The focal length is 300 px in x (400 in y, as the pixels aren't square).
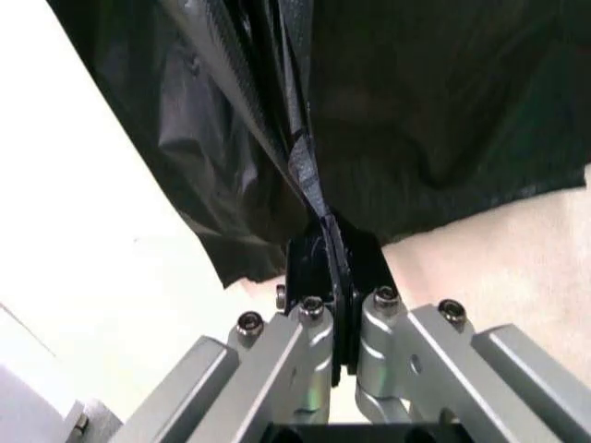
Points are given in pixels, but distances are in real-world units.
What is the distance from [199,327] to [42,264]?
202 millimetres

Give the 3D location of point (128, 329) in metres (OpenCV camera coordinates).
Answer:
(-0.220, 0.108, 0.393)

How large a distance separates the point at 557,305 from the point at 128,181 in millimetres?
398

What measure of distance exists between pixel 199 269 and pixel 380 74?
0.233 metres

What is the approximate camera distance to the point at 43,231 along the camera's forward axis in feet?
1.095

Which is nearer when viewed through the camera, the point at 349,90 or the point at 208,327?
the point at 349,90

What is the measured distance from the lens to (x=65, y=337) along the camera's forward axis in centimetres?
43.0

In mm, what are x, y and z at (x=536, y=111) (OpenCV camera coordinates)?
(140, -48, 170)

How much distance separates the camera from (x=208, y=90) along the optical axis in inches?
7.78

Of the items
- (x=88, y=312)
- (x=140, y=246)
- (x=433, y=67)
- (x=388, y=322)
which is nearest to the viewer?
(x=388, y=322)

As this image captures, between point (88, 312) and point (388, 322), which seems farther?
point (88, 312)

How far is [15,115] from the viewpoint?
269mm

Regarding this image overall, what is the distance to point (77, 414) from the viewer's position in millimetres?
988

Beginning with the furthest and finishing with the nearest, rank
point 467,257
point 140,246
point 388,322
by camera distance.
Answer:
point 140,246 > point 467,257 > point 388,322

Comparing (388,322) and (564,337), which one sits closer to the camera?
(388,322)

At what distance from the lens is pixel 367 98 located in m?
0.184

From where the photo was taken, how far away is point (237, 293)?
1.071ft

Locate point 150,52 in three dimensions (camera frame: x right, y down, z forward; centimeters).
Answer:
(-9.3, -8.2, 19.1)

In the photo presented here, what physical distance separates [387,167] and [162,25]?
0.161 m

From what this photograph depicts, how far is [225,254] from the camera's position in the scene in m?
0.256

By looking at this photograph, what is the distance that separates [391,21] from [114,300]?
381mm

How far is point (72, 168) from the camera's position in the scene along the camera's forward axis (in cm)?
28.5

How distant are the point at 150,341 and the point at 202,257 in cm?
16.1
